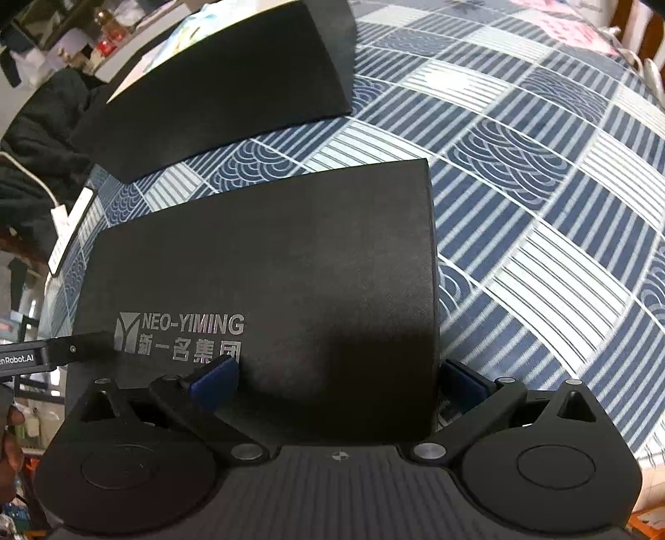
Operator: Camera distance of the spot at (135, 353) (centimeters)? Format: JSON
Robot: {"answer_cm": 16.5}
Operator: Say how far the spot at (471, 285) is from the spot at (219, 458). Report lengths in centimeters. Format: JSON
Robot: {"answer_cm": 15.8}
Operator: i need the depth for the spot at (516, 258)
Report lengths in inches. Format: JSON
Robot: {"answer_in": 6.5}
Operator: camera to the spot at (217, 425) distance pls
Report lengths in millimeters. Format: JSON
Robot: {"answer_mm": 66}
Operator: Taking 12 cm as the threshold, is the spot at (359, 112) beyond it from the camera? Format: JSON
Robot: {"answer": true}
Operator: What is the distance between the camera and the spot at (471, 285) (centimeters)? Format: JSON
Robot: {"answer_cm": 16.9}
